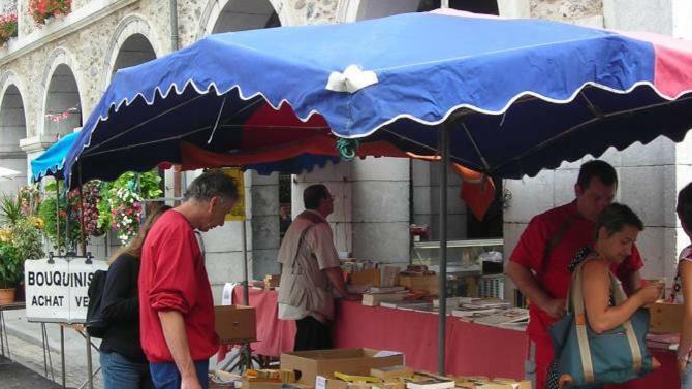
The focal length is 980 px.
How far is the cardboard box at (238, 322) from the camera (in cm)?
627.7
